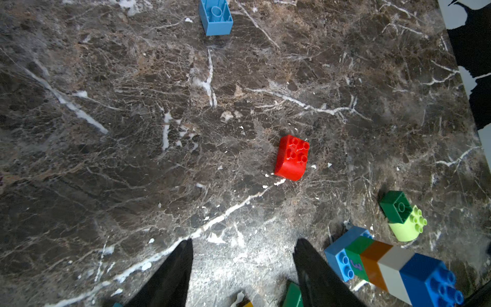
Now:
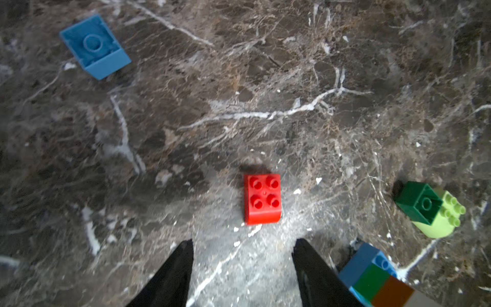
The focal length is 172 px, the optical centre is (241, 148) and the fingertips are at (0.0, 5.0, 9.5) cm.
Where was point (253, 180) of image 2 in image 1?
[292, 137]
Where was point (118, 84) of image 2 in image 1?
[215, 44]
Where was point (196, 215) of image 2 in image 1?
[242, 152]
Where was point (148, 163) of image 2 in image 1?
[219, 102]
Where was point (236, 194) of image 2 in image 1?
[272, 149]
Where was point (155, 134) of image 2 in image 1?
[229, 85]
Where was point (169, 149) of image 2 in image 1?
[235, 99]
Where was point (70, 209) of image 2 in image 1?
[157, 110]
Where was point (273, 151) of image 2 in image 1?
[303, 131]
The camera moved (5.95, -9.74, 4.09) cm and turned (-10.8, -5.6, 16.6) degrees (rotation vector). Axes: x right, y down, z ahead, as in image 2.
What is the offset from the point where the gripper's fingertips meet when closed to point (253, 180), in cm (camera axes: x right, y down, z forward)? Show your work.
Match in image 1: (292, 137)
Lens distortion: small
Corrected for the turn = (292, 137) rotated by (10.8, 5.6, -16.6) degrees = (303, 85)
Disparity in y = 85 - 180 = -95 px
Pixels from centre = 85 - 148 = -63 px
Depth = (focal length * move down - pixels from centre * move ahead) / disparity = (172 * (-9.74) - (-63) * 4.09) / (-95) = (-1675.28 - (-257.67)) / (-95) = -1417.61 / (-95) = 14.9 cm
Right of the camera ≈ 1.0 cm
Down from the camera ≈ 2.5 cm
From the fingertips = (right, down, depth) - fingertips = (1.0, 2.5, 14.9) - (0.0, 5.0, 9.5) = (1.0, -2.5, 5.4) cm
Between the fingers? no
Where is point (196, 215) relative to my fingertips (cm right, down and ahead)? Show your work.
Match in image 1: (242, 152)
Lens distortion: small
Corrected for the turn = (242, 152) rotated by (10.8, 5.6, -16.6) degrees = (255, 117)
Disparity in y = 117 - 215 = -98 px
Pixels from centre = 117 - 148 = -31 px
Depth = (focal length * move down - pixels from centre * move ahead) / disparity = (172 * (-9.74) - (-31) * 4.09) / (-98) = (-1675.28 - (-126.79)) / (-98) = -1548.49 / (-98) = 15.8 cm
Right of the camera ≈ -4.1 cm
Down from the camera ≈ 5.7 cm
From the fingertips = (right, down, depth) - fingertips = (-4.1, 5.7, 15.8) - (0.0, 5.0, 9.5) = (-4.1, 0.7, 6.3) cm
Between the fingers? no
